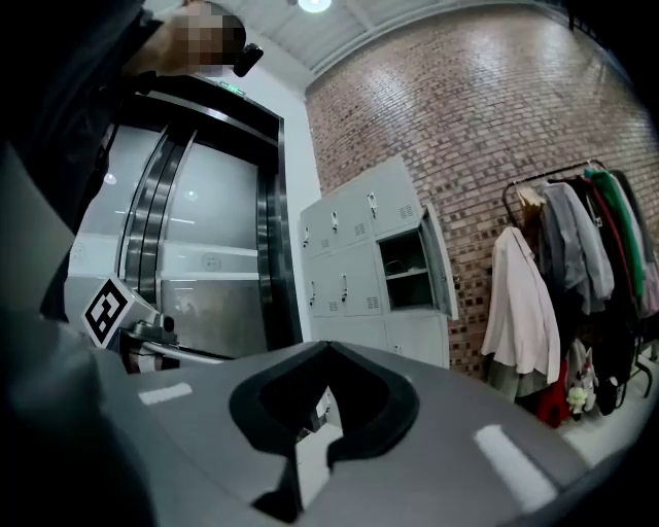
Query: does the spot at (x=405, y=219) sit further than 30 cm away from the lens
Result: Yes
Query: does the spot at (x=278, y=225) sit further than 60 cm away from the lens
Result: Yes
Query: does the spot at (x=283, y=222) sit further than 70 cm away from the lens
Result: Yes
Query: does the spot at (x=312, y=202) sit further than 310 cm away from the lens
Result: No
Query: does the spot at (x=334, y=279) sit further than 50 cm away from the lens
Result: Yes
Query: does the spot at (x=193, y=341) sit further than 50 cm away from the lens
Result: Yes
